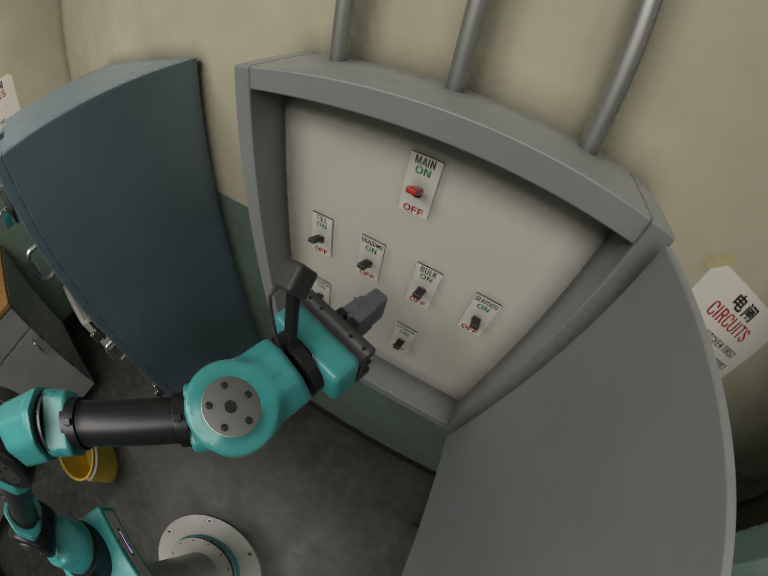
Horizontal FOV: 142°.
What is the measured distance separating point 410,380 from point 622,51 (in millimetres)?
643

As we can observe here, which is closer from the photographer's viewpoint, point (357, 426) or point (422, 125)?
point (422, 125)

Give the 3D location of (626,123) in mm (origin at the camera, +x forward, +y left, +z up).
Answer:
(219, -252, 171)

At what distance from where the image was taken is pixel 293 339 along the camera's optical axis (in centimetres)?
25.9

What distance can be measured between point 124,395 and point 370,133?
197.9cm

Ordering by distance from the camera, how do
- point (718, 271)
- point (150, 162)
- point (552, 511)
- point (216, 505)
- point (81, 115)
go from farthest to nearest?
point (216, 505) > point (150, 162) > point (81, 115) > point (718, 271) > point (552, 511)

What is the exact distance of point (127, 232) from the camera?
0.470 m

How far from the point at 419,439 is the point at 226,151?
1120 millimetres

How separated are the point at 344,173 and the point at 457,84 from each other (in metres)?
0.184

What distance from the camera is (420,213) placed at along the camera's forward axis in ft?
1.191

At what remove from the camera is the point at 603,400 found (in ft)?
0.619

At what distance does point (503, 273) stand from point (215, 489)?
1.614 m

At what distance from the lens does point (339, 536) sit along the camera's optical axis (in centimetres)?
112.5

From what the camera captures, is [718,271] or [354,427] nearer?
[718,271]

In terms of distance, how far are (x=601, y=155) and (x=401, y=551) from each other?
65.15 inches

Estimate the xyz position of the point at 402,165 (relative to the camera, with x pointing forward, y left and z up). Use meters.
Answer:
(0.334, -0.021, 0.140)

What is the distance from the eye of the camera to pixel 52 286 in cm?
119.6

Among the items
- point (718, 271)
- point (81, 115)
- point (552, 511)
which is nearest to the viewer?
point (552, 511)

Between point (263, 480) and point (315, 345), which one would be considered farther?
point (263, 480)

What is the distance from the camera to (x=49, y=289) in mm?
1177

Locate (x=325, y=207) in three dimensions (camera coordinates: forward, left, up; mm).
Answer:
(440, 86, 119)

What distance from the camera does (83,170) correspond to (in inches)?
12.59

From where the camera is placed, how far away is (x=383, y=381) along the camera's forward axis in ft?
2.042
